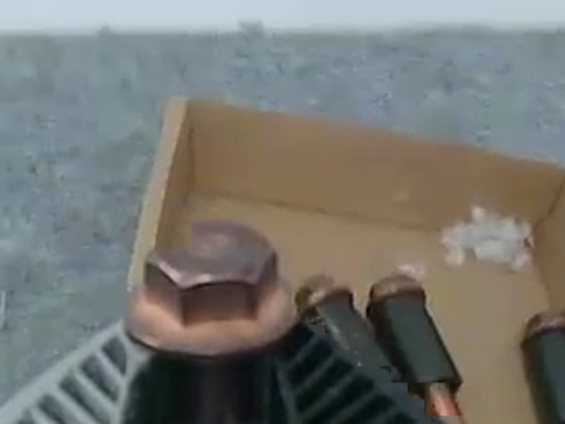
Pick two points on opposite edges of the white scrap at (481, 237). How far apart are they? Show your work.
Actual span ≈ 3.5 cm
Endpoints: (441, 235), (532, 241)
Span in pixels = √((532 - 441)² + (241 - 235)²) = 91 px
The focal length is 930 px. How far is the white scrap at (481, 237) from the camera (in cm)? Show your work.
Depth = focal length × actual span / span in pixels = 930 × 3.5 / 91 = 35.8 cm
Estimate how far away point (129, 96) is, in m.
0.40
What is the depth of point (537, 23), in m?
0.52
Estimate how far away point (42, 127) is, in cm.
36.7
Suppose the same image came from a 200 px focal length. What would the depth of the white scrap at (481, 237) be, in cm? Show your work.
Depth = focal length × actual span / span in pixels = 200 × 3.5 / 91 = 7.7 cm
